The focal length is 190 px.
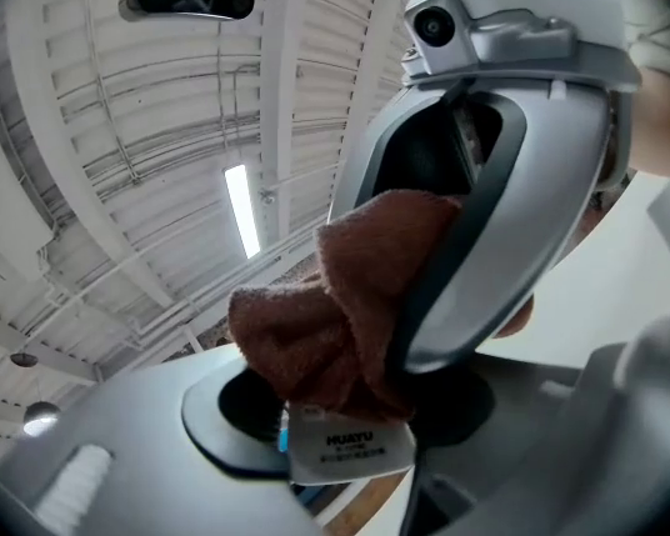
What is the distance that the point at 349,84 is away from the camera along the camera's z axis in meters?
1.974

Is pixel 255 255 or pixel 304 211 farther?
pixel 304 211

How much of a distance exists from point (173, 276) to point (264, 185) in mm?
1706

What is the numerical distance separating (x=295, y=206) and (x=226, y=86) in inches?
81.21

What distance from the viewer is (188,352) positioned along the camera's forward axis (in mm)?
2115

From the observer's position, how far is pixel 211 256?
2369mm

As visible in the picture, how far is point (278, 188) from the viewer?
2055mm

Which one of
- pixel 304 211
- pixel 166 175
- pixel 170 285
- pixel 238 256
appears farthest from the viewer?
pixel 304 211

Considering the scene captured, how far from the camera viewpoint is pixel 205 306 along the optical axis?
2503mm

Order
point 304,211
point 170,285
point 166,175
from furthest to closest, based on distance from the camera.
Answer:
point 304,211 > point 170,285 > point 166,175

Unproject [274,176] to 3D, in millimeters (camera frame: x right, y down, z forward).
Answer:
(-716, -1062, 2000)

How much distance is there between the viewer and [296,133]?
2.055 m

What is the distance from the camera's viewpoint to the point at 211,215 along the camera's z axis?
1588 mm

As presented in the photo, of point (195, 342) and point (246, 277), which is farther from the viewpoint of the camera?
point (246, 277)

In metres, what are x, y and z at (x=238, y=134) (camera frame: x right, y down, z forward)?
(-1.006, -1.354, 1.530)

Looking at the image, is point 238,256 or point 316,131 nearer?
point 316,131

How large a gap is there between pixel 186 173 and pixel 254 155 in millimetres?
781

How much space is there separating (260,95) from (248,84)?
17.6 centimetres

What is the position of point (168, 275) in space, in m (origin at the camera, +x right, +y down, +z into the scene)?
(-2.120, 0.151, 1.965)

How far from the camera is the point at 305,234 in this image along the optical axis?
315.8cm

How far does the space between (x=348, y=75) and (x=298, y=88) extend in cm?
91.0

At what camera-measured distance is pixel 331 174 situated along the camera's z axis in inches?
126.18

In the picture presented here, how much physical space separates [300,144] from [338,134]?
31.58 inches
